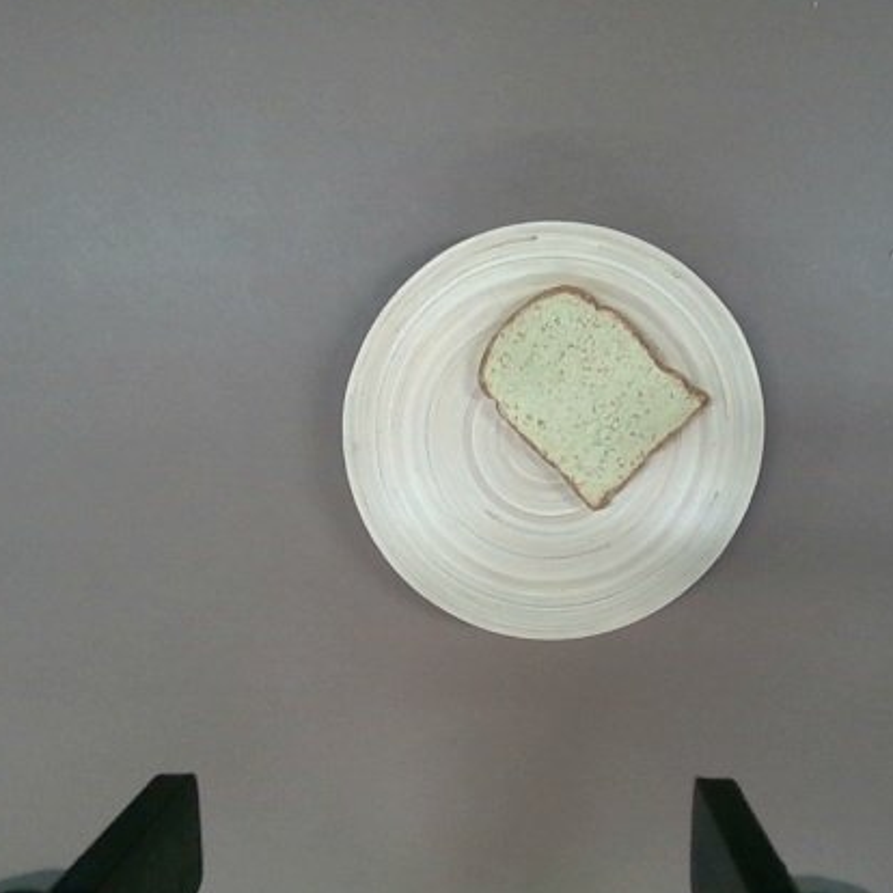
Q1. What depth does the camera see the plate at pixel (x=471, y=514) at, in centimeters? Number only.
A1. 63.7

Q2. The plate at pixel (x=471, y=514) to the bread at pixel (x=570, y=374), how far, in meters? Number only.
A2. 0.130

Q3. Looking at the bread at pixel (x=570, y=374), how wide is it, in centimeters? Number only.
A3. 14.1

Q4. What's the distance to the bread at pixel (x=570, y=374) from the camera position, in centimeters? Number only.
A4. 59.6

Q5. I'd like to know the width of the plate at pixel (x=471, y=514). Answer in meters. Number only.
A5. 0.299

